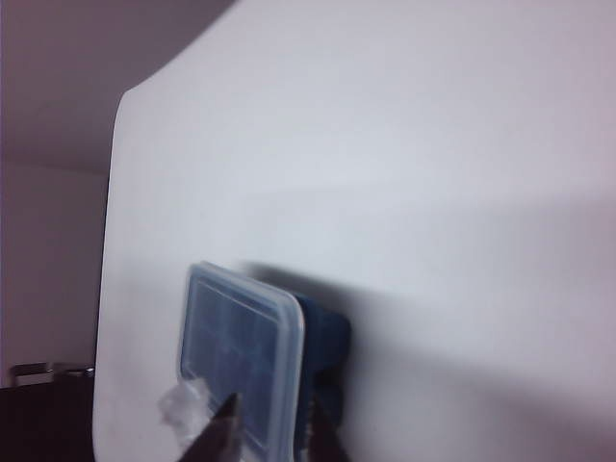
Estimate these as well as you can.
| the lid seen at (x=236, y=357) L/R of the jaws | Left. |
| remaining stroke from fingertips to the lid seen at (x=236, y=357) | 80 millimeters. |
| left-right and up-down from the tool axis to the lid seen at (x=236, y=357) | 29 millimeters left and 76 millimeters down. |
